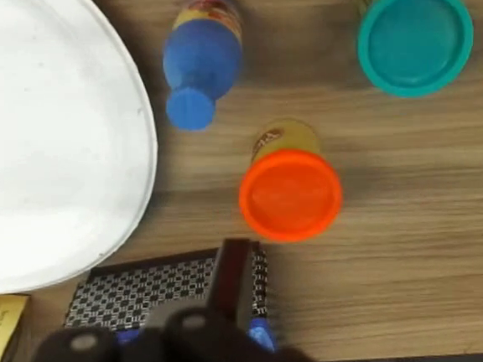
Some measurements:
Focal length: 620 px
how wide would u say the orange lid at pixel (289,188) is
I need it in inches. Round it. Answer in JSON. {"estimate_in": 2}
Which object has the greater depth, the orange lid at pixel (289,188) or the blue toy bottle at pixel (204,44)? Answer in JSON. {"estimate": "orange lid"}
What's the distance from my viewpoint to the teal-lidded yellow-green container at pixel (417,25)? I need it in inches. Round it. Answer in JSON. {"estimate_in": 11}
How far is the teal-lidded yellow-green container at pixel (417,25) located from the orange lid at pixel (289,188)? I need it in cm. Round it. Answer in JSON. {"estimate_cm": 10}
